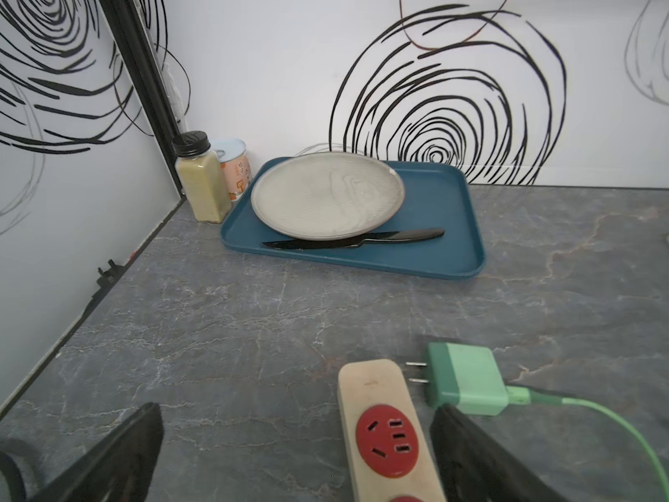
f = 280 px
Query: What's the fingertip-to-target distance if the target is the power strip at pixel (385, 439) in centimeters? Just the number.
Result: 11
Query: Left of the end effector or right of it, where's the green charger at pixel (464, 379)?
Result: right
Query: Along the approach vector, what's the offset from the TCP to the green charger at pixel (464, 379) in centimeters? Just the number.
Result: 7
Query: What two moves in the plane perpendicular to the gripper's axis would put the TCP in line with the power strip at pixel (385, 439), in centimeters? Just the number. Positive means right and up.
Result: [5, -8]
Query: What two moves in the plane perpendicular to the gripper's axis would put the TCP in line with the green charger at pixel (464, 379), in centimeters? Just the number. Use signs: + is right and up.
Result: [12, -7]
